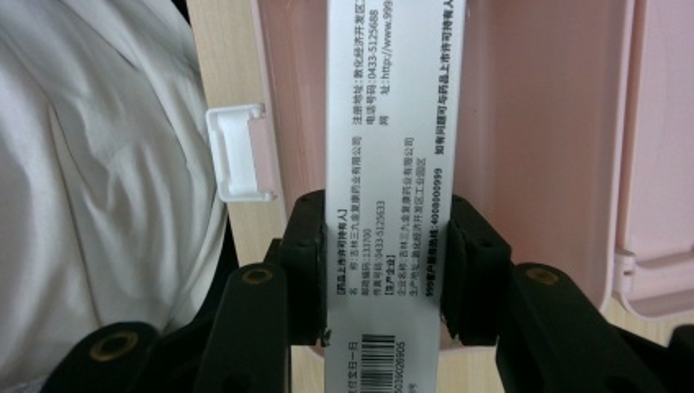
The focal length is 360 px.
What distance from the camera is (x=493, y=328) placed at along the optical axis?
76 mm

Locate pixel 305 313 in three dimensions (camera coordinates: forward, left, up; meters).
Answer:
(0.076, 0.009, -0.025)

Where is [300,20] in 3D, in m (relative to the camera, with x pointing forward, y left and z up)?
(0.260, 0.034, 0.129)

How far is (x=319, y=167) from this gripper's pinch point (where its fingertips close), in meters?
0.174

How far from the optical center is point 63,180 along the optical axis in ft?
0.741

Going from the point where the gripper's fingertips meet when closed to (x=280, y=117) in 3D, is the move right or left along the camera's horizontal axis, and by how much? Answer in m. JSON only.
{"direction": "left", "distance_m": 0.038}

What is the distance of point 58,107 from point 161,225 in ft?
0.345

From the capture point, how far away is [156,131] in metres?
0.273

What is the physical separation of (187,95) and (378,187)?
0.260 meters

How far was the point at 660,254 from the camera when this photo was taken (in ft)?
0.686

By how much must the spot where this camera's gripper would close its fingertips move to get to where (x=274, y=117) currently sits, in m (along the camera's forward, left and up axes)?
(0.039, 0.040, 0.040)

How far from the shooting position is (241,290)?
0.064 meters

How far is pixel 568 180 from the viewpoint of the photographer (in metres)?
0.192

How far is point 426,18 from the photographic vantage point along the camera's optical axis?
76 mm

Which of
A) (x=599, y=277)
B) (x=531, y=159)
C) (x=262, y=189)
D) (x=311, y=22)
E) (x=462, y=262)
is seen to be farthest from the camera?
(x=311, y=22)

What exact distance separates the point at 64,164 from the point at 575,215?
1.011ft

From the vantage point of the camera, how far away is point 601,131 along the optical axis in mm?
168

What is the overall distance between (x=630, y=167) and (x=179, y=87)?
0.303 m

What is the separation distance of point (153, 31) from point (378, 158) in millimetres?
281

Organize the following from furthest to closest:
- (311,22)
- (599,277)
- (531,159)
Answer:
(311,22) → (531,159) → (599,277)

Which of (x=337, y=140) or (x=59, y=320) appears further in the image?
(x=59, y=320)

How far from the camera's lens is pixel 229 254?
0.354 metres

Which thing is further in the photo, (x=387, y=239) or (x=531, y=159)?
(x=531, y=159)

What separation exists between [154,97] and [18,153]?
9.5 centimetres

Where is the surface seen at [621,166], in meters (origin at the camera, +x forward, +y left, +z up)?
(0.177, -0.138, 0.015)

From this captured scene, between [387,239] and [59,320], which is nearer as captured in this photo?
[387,239]

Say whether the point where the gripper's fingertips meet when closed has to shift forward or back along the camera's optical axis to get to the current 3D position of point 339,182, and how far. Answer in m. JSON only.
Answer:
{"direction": "back", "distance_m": 0.031}
